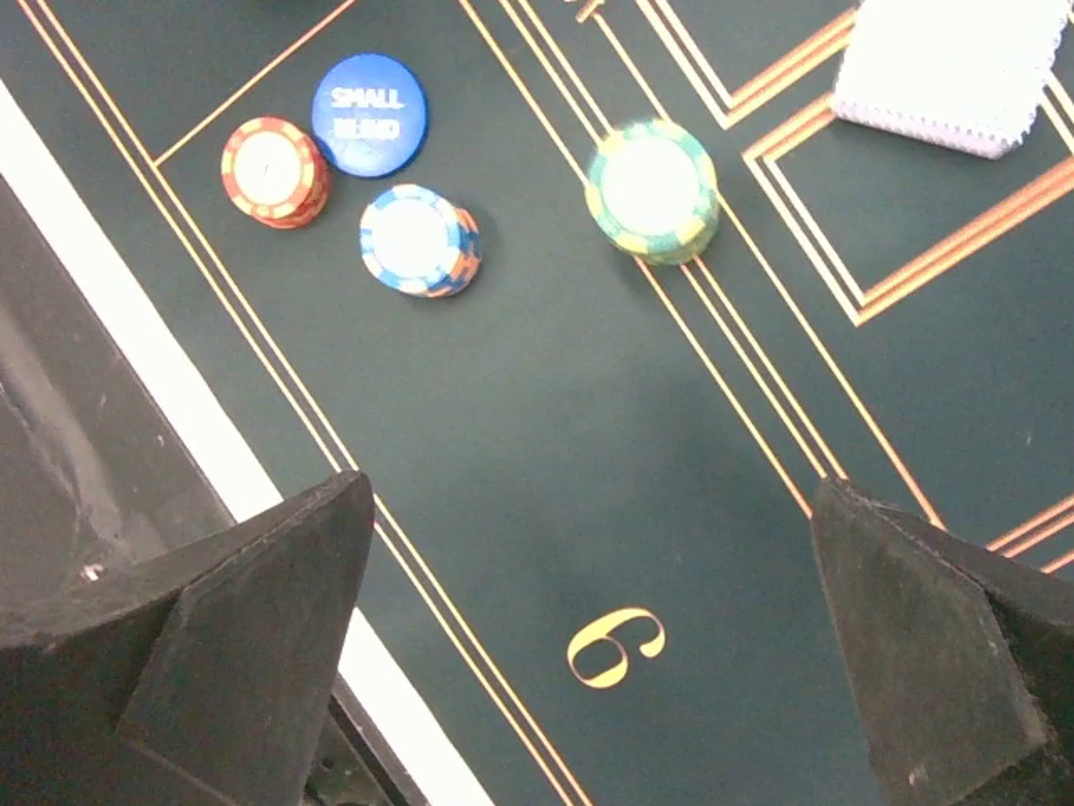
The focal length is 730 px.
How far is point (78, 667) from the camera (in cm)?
6.6
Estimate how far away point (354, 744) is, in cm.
33.3
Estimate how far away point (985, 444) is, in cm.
28.2
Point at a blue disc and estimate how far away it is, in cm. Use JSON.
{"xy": [370, 115], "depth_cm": 29.4}
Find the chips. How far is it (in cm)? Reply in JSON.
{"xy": [653, 190], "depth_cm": 22.3}
